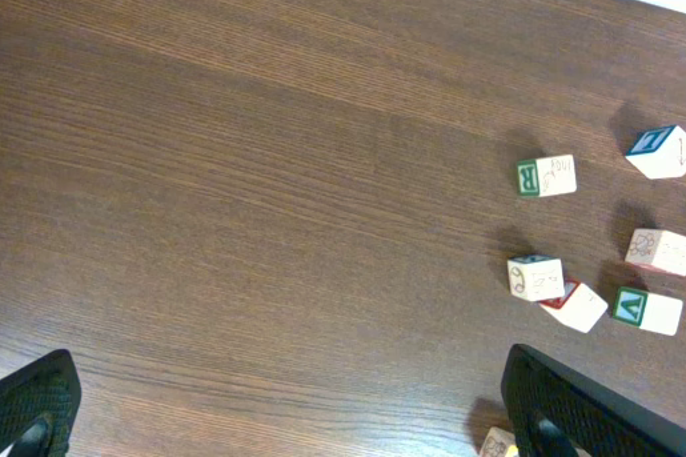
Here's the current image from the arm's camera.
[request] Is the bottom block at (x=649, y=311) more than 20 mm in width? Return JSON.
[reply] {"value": true}
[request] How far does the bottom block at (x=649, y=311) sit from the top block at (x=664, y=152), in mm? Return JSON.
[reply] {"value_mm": 129}
